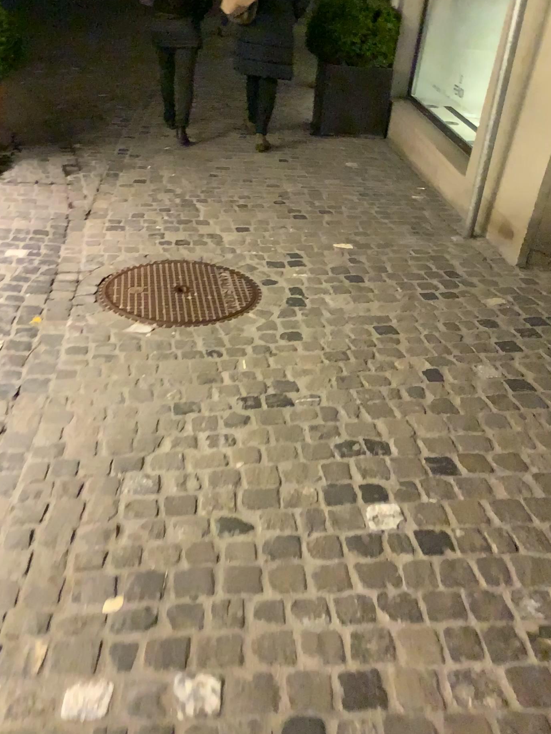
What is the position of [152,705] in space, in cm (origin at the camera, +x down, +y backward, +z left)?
(66, -124, 24)

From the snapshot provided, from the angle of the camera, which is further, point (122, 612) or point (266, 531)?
point (266, 531)

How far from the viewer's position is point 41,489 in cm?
176

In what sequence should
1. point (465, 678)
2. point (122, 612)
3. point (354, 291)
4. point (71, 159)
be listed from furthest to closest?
point (71, 159) → point (354, 291) → point (122, 612) → point (465, 678)

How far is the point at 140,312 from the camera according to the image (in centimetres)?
270

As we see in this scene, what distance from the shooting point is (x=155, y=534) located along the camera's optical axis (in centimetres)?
162

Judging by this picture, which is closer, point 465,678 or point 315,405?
point 465,678

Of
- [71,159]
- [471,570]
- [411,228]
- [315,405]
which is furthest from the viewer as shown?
[71,159]

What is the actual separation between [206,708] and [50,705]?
301mm

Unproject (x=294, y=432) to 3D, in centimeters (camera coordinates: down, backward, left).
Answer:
(21, -200, -6)

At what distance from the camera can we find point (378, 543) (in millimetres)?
1616

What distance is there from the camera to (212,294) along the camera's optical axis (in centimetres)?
289

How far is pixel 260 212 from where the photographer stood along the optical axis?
3912mm

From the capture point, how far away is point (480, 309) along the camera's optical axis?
9.36ft

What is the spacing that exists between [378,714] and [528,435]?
3.59 feet

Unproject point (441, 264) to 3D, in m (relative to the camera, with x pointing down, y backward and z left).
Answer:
(-0.54, -3.33, -0.87)

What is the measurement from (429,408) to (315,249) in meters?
1.56

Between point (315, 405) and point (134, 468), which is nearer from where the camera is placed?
point (134, 468)

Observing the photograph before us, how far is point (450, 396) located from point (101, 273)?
1754mm

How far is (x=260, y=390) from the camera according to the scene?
2.20m

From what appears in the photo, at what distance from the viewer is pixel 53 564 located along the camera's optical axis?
1.53 meters

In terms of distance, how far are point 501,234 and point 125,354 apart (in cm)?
215

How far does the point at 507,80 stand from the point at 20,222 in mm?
2733
